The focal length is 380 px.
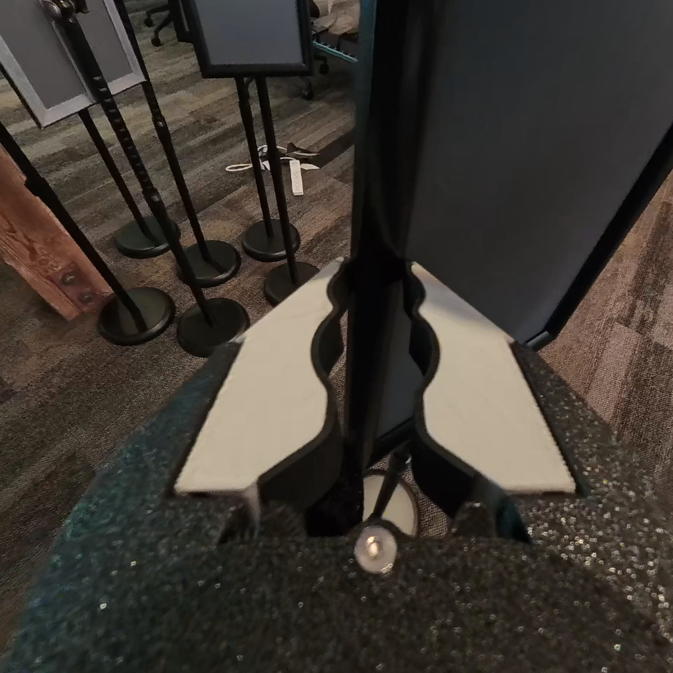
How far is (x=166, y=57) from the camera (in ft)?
8.700

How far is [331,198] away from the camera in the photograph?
1.839 m

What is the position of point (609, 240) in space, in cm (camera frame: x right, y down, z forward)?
(19.5, -6.9, 24.4)

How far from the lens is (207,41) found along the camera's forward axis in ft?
2.561

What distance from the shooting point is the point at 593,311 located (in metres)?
1.442

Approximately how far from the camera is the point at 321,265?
1606 millimetres

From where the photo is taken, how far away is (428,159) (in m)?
0.116

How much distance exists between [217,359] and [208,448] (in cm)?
2.4

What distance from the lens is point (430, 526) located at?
1.087 m

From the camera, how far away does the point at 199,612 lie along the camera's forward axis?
0.168 ft

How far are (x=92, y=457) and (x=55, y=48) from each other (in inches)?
40.49

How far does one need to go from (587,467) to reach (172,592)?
0.213ft

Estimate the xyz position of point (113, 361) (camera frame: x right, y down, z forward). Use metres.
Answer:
(-0.735, 0.072, 1.396)

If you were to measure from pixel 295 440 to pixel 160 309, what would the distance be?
152.2cm

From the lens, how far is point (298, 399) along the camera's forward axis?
0.082 m

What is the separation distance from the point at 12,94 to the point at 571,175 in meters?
3.254

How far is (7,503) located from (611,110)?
5.000 feet

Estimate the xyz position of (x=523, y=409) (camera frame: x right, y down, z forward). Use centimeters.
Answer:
(3.8, 1.4, 7.5)
